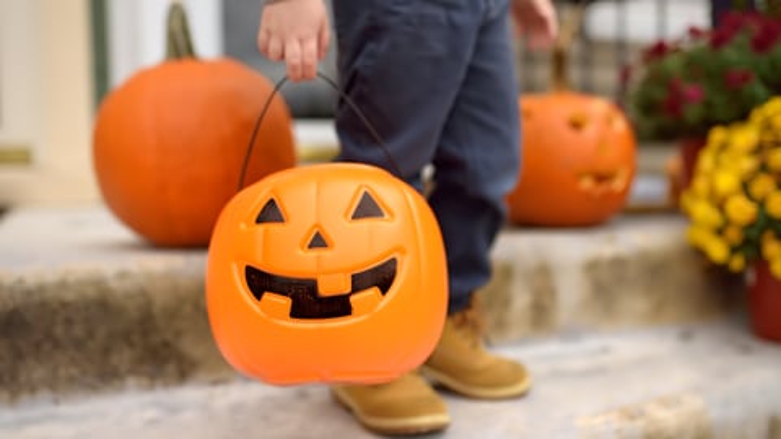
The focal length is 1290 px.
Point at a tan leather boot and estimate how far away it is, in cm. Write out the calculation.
Position in the image: (474, 361)
Edges: (443, 335), (519, 395)
Size in the image = sqrt((519 - 443)^2 + (395 - 335)^2) = 97 px
Real size ≈ 10.5 cm
Depth = focal length * real size / size in the image = 1290 * 10.5 / 97 = 139.6 cm
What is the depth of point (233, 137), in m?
1.53
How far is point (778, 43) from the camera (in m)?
1.70
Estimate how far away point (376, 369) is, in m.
1.13
